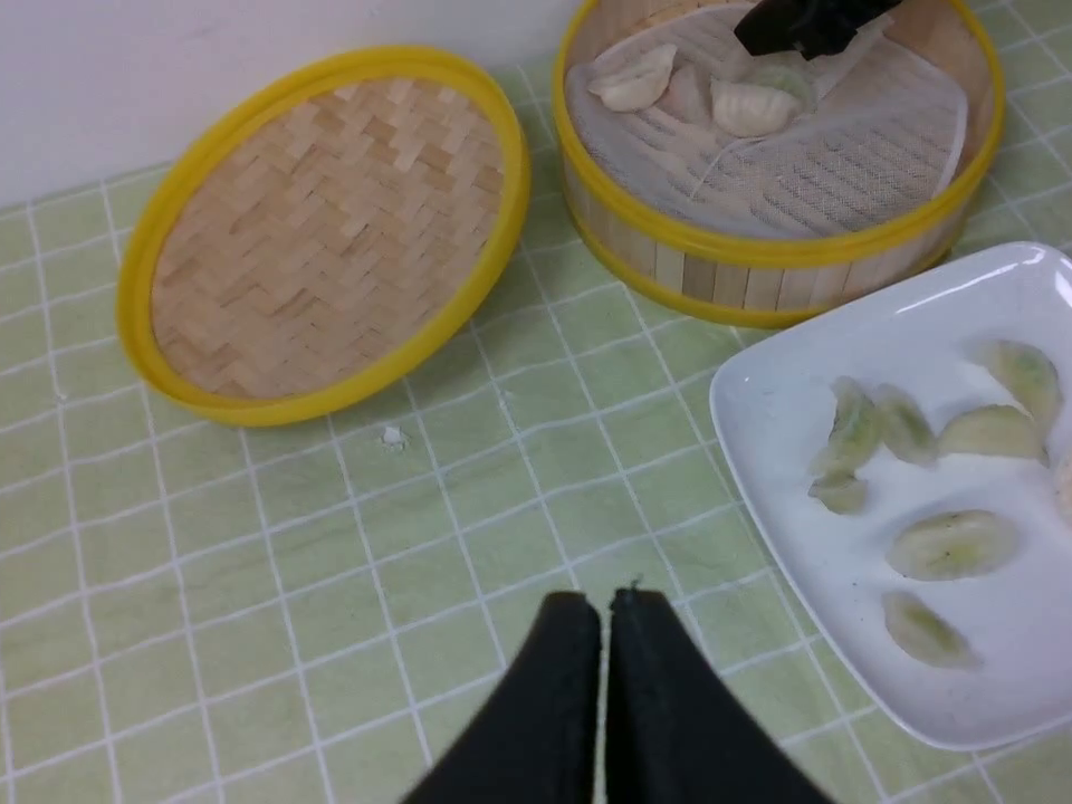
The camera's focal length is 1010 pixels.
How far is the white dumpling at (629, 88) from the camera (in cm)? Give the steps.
Real size: about 5.1 cm
Edges: (602, 102), (673, 67)
Apparent size = sqrt((673 - 602)^2 + (102 - 67)^2) = 79 px
Distance from the camera = focal length * real size / apparent size = 1010 * 5.1 / 79 = 65.2 cm
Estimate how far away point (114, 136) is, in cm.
65.3
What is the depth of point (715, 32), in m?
0.658
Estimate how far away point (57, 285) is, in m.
0.630
